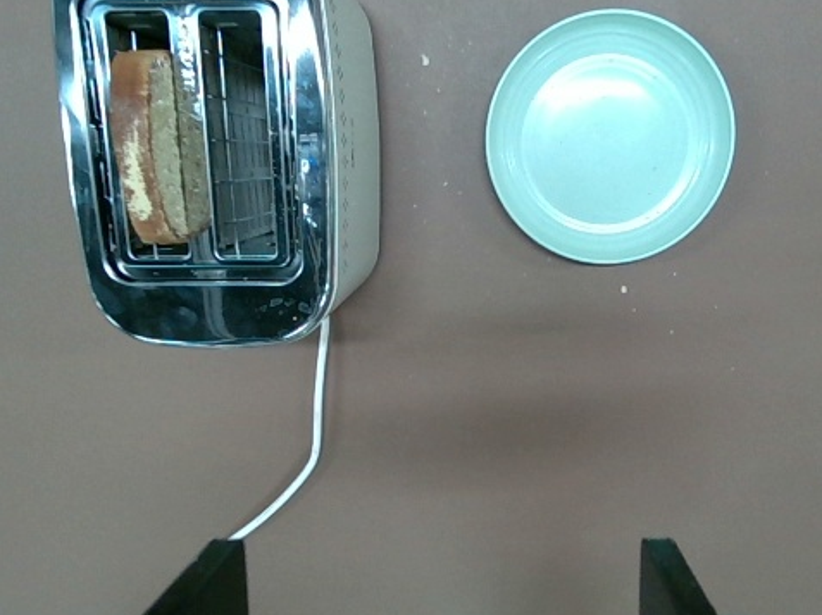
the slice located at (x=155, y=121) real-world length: 0.10m
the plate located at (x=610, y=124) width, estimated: 0.20m
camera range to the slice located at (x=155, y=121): 0.34m
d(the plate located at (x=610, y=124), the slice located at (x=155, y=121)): 0.34m
